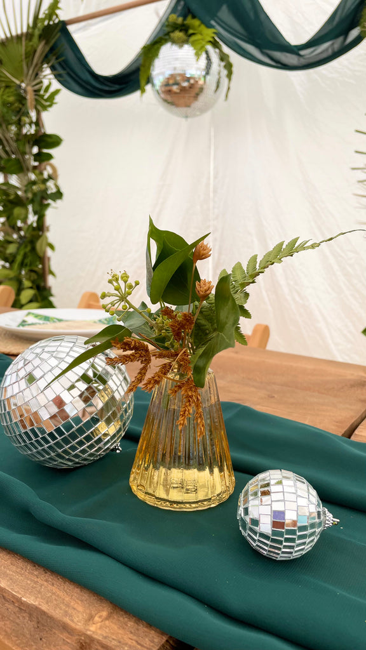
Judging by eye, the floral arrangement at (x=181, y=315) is 0.692 metres from the camera.
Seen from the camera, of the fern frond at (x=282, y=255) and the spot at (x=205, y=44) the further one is the spot at (x=205, y=44).
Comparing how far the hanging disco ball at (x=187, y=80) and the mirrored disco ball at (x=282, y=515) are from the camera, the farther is the hanging disco ball.
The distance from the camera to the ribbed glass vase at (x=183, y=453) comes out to 0.728 metres.
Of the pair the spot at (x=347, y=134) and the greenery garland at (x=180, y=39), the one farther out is the spot at (x=347, y=134).
